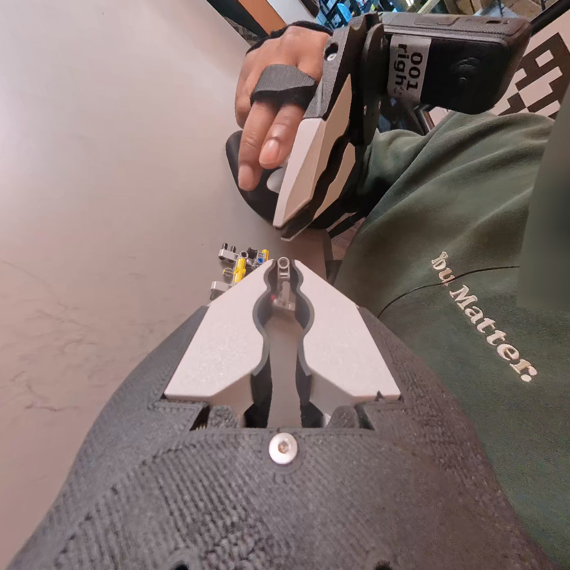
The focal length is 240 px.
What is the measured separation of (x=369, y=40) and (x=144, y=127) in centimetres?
19.6

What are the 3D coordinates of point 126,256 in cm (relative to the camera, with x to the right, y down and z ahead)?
(-11.2, -2.0, 16.8)

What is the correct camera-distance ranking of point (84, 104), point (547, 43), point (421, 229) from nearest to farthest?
point (84, 104) → point (421, 229) → point (547, 43)

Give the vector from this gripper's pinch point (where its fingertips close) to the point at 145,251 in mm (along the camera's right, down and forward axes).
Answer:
(-105, -11, 27)

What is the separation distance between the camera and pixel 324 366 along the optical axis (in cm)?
7.2

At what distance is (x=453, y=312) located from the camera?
211 mm

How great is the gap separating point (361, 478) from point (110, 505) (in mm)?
46

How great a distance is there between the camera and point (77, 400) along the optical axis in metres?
0.13

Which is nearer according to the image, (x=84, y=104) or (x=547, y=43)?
(x=84, y=104)

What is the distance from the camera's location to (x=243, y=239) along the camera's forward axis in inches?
9.89

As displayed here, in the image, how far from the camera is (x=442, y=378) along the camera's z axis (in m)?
0.20

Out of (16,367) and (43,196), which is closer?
(16,367)

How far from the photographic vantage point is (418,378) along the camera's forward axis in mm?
69

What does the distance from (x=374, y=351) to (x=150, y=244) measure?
177mm

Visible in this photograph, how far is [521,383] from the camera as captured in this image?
0.17 meters

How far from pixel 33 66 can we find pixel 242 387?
0.28m

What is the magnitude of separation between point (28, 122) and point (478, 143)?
40.7 centimetres

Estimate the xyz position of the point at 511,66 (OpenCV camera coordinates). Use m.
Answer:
(0.133, -0.129, 0.141)

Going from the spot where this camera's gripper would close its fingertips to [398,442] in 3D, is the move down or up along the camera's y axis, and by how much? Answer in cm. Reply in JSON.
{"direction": "down", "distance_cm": 5.0}

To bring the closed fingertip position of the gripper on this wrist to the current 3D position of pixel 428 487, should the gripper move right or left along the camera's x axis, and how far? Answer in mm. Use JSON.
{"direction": "right", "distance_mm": 27}

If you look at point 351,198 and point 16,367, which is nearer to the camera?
point 16,367

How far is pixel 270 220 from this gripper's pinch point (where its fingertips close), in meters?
0.16

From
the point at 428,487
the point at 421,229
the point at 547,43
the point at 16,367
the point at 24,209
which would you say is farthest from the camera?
the point at 547,43

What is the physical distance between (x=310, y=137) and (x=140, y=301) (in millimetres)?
151

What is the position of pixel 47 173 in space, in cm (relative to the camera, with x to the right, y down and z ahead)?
(-15.5, -7.3, 15.6)

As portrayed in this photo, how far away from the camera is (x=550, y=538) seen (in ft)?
0.46

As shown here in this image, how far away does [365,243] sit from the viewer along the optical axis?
0.29 meters
